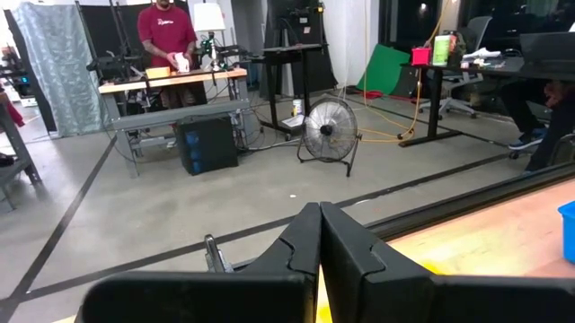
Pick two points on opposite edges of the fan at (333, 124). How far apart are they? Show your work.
Physical size: about 51.2 cm
Endpoints: (323, 160), (341, 99)
Apparent size = sqrt((341 - 323)^2 + (160 - 99)^2) = 64 px
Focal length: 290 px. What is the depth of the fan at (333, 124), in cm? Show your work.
Distance from the camera = focal length * physical size / apparent size = 290 * 51.2 / 64 = 232.0 cm
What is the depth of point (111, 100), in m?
2.32
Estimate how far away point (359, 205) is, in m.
1.90
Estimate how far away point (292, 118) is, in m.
3.41
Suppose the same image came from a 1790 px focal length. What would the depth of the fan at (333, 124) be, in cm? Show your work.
Distance from the camera = focal length * physical size / apparent size = 1790 * 51.2 / 64 = 1432.0 cm
